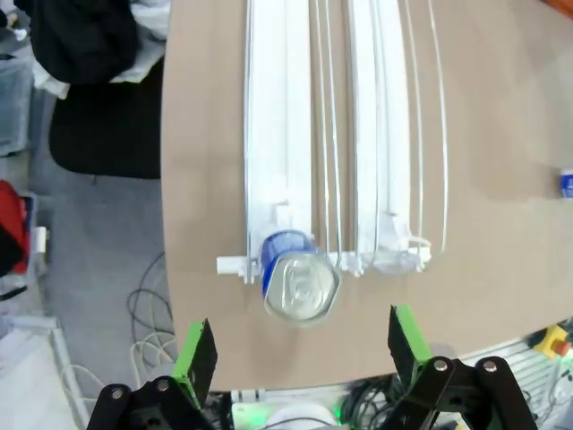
(1) Of the racked can at (301, 285) and the spot at pixel (132, 151), which lies nearer to the camera?
[A] the spot at pixel (132, 151)
[B] the racked can at (301, 285)
Solution: B
(2) The spot at pixel (11, 145) is how far from the camera?
[A] 0.975 m
[B] 0.537 m
[C] 0.296 m
[D] 0.163 m
Solution: A
(3) Depth to the spot at pixel (288, 161), please.
[A] 0.232 m
[B] 0.333 m
Solution: B
